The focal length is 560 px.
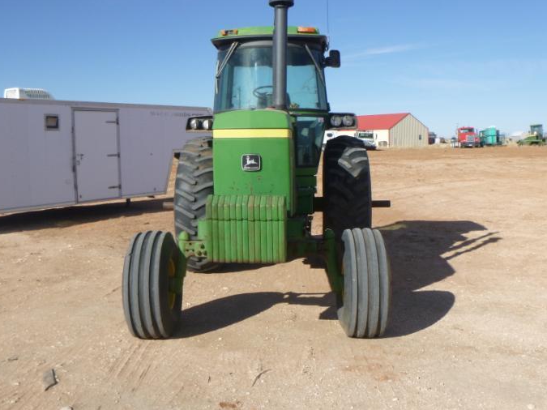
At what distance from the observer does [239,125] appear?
502cm

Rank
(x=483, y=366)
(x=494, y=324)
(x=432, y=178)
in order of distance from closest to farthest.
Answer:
1. (x=483, y=366)
2. (x=494, y=324)
3. (x=432, y=178)

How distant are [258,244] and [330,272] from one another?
856 millimetres

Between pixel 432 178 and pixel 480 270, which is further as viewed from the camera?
pixel 432 178

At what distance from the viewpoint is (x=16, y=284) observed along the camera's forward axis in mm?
7099

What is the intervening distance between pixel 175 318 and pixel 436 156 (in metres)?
35.3

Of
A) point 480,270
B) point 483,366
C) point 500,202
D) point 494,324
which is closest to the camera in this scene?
point 483,366

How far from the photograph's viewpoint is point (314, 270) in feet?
25.2

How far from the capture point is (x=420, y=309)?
5919 millimetres

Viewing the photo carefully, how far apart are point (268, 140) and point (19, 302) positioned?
3.54 meters

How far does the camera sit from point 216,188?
16.8ft

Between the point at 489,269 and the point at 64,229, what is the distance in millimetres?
8143

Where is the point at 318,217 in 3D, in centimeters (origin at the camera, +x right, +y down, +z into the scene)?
(93, 25, 1176)

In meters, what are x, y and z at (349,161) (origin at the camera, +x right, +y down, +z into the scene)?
(0.86, -0.50, 6.34)

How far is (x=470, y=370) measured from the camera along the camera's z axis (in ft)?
14.5

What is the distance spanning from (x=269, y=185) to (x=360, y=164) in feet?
5.35

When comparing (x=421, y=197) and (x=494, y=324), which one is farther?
(x=421, y=197)

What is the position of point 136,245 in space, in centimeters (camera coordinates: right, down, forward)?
(-119, 35, 488)

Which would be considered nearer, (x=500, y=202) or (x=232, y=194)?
(x=232, y=194)

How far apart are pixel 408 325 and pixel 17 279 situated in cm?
505

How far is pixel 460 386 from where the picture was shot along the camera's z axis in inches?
163

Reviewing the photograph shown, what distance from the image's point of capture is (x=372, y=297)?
476 cm

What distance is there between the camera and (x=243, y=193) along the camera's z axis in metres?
5.03
